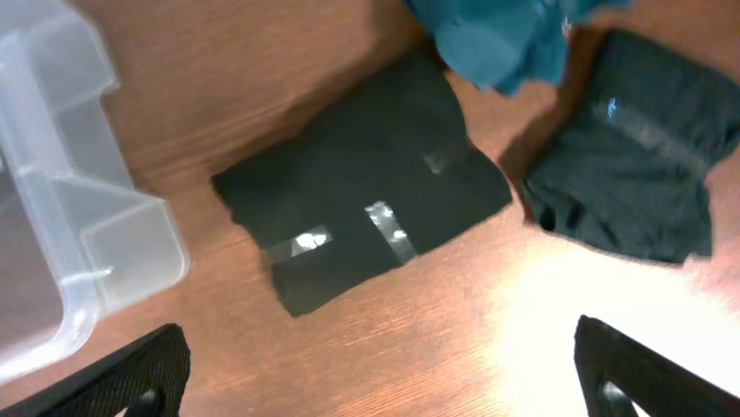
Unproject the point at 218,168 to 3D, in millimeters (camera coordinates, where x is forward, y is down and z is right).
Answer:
(310, -33, -126)

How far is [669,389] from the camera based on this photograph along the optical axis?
0.215 feet

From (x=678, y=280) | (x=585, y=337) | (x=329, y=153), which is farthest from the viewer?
(x=678, y=280)

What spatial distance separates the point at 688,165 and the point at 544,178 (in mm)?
102

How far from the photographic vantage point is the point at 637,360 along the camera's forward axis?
2.88 inches

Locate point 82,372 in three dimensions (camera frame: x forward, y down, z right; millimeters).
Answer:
(68, 30, -53)

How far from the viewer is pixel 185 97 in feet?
1.03

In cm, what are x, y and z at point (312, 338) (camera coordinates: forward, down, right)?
(30.4, 10.6, -4.7)

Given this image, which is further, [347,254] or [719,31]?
[719,31]

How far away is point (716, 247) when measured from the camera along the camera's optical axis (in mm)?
295

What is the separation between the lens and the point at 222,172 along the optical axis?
283mm

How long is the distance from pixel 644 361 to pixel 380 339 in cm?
24.7

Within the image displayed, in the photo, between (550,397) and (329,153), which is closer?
(329,153)

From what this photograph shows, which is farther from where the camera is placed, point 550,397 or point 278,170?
point 550,397

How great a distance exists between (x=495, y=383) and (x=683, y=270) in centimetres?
17.4

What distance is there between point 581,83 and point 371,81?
170mm

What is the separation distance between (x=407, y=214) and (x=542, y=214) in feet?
0.38

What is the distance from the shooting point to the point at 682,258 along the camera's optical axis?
0.28 metres

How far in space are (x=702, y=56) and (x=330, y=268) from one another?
33.8 centimetres

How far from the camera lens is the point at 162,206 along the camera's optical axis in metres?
0.31

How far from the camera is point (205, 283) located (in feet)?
1.01

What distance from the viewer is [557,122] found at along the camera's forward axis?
0.991ft

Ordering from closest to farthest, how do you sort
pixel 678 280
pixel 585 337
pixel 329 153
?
pixel 585 337 < pixel 329 153 < pixel 678 280
